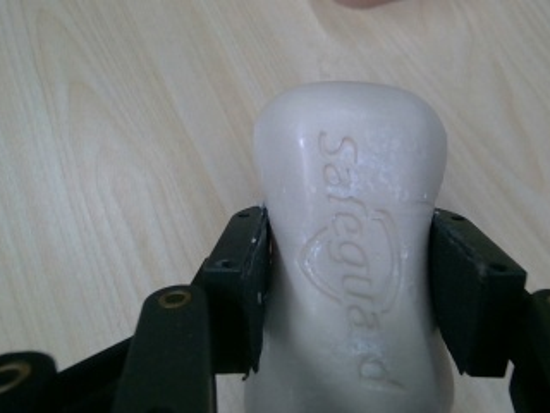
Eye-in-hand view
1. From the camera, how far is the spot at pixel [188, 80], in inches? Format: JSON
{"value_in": 7.1}
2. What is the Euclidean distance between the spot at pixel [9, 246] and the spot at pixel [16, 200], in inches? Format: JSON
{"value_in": 0.8}
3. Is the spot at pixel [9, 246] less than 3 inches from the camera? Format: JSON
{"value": false}
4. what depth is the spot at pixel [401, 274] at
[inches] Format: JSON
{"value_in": 2.8}
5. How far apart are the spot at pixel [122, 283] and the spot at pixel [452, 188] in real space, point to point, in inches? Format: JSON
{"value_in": 5.8}
